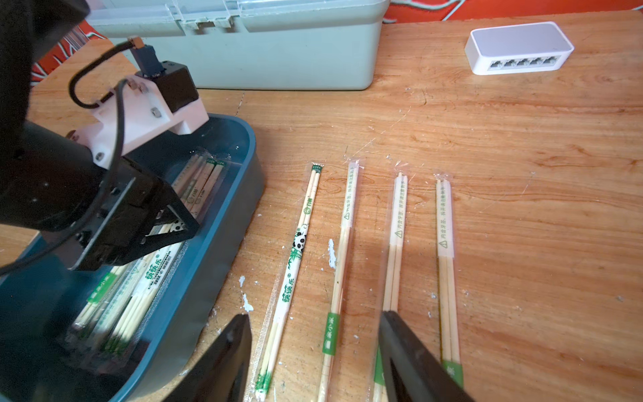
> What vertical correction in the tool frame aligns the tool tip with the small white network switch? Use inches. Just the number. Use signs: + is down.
-5
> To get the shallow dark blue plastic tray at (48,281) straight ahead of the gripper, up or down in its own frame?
down
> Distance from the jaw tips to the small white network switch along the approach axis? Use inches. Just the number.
11
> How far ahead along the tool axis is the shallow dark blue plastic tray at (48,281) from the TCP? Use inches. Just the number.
3
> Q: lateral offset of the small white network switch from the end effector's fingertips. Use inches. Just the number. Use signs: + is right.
11
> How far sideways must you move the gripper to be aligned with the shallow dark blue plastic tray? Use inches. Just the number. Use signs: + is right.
-10
